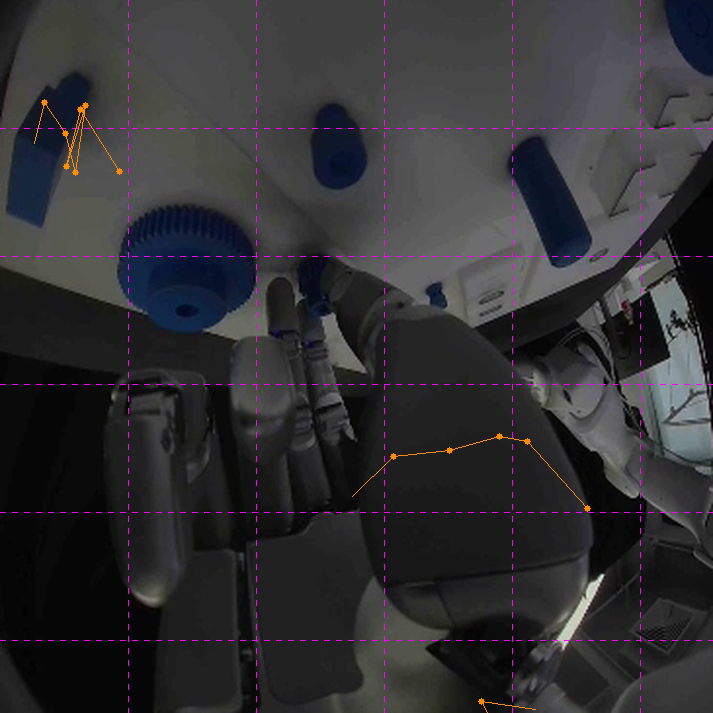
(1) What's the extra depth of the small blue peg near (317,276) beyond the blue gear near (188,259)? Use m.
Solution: by 0.044 metres
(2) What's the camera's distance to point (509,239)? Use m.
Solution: Roughly 0.154 metres from the viewpoint.
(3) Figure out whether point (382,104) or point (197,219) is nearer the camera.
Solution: Point (382,104) is nearer.
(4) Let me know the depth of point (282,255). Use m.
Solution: It's 0.123 metres away.
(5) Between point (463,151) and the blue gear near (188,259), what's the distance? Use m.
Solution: About 0.110 metres.
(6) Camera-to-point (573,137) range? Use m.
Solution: Approximately 0.073 metres.
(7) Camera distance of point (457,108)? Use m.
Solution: About 0.066 metres from the camera.
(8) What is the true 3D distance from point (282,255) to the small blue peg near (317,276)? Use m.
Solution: About 0.020 metres.
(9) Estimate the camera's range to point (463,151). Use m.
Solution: 0.082 metres from the camera.
